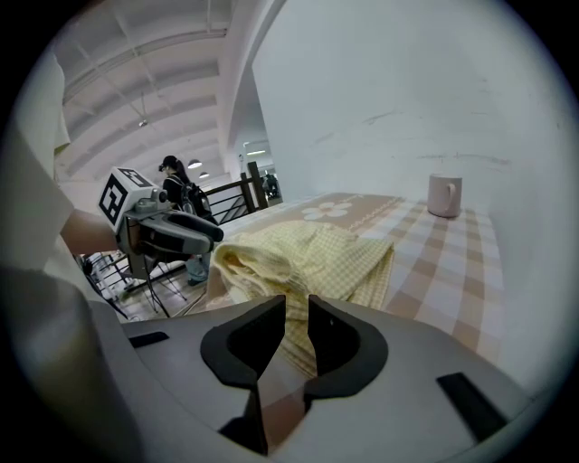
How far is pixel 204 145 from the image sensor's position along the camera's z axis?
4659 millimetres

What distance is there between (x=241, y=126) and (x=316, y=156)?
2705 mm

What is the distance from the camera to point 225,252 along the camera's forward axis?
159mm

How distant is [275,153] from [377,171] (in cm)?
94.2

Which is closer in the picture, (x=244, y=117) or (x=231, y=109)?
(x=231, y=109)

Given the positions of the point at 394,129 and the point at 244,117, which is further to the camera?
the point at 244,117

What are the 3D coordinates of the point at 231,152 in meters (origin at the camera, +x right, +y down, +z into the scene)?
(-2.038, -2.444, 3.765)

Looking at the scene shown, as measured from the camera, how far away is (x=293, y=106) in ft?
2.197

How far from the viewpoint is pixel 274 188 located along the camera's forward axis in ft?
18.505

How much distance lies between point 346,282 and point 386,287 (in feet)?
0.170

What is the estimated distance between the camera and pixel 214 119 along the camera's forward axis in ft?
11.998

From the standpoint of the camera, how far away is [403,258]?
16.7 centimetres

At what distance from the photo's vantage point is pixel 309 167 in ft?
2.600

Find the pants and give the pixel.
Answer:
(311, 249)

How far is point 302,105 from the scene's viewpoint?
60.7 cm

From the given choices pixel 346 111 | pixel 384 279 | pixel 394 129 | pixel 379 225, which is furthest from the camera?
pixel 346 111

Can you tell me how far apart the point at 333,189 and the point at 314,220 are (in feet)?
1.276

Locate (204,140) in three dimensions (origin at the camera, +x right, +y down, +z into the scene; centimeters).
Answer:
(-381.9, -375.0, 454.5)
